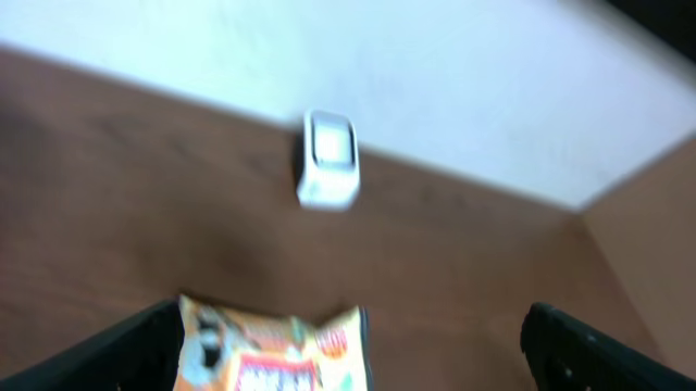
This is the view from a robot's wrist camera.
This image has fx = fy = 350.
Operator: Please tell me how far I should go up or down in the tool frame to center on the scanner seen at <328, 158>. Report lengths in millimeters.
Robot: Down: 107mm.
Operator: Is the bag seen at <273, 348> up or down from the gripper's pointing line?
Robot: Down.
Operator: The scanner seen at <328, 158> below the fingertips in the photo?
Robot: No.
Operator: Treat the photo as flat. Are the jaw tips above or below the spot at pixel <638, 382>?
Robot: Above.
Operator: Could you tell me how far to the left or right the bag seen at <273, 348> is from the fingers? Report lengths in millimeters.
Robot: Left: 80mm.
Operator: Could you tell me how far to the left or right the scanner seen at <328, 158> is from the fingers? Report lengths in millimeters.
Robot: Left: 31mm.
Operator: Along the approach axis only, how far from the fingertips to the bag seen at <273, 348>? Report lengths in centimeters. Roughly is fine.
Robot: Roughly 19cm.
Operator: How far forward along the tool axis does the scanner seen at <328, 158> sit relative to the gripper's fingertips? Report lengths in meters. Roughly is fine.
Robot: Roughly 0.42m.
